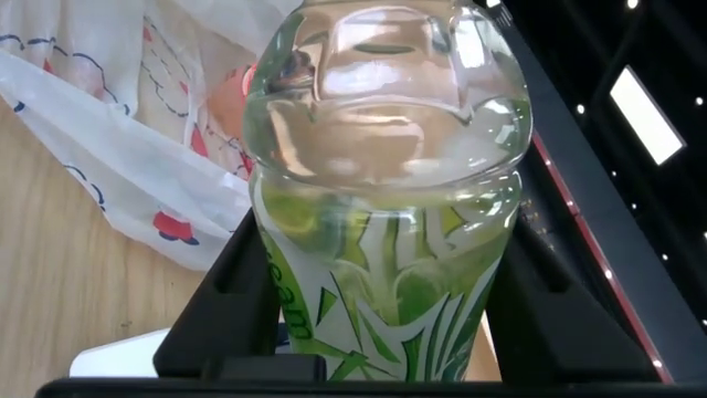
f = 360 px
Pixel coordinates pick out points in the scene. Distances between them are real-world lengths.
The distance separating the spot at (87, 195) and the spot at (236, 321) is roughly 17.0 centimetres.
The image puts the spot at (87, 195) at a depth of 19.2 centimetres.
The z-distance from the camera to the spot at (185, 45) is 33.2 centimetres.
